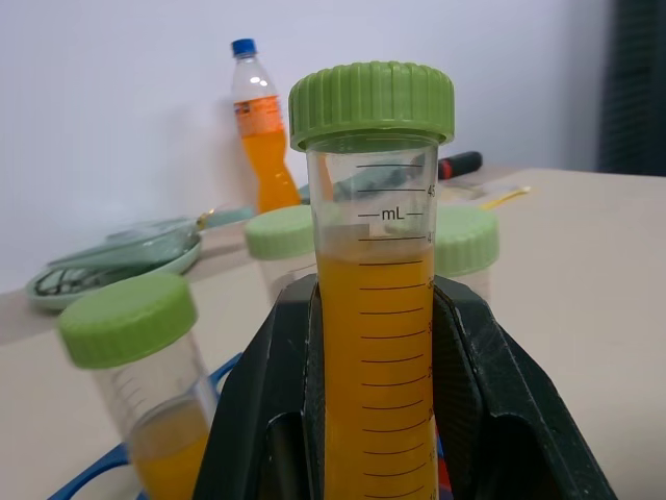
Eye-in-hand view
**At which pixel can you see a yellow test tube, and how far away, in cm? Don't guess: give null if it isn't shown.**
column 376, row 345, 8.3 cm

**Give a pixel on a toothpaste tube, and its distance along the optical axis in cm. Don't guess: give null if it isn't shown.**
null

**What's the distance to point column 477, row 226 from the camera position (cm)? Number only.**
13.6

